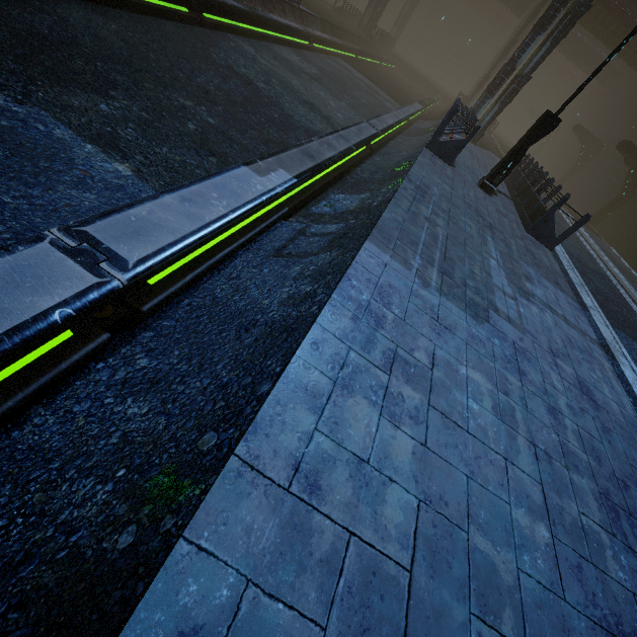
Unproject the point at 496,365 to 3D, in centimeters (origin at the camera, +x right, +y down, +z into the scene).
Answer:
(207, 54, 376)

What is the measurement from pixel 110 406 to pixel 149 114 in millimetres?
5321

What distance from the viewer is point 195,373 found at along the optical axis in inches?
106

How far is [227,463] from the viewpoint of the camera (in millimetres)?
1686

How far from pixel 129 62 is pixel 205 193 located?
5.11 meters

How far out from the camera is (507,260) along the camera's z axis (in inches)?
268

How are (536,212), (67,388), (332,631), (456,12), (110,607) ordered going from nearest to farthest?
(110,607) → (332,631) → (67,388) → (536,212) → (456,12)

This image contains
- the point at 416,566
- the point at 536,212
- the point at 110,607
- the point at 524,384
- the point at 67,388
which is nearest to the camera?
the point at 110,607

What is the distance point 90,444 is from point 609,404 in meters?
6.28

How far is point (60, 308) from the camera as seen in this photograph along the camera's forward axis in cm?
211

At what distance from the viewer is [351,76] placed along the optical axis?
1928cm

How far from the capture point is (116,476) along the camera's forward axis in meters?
1.98

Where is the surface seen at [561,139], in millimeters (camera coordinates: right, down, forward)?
(32279, -23793, 42785)

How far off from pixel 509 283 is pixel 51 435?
6646 millimetres

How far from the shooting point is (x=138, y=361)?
109 inches

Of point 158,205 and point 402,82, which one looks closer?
point 158,205

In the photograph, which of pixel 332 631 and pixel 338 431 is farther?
pixel 338 431

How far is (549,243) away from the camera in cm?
982

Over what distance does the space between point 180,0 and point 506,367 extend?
12952mm

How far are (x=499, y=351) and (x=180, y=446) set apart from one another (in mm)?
3696

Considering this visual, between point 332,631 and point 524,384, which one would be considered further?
point 524,384

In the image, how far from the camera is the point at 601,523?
2.90m

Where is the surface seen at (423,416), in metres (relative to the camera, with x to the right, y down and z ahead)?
(0.85, 0.80, 2.62)
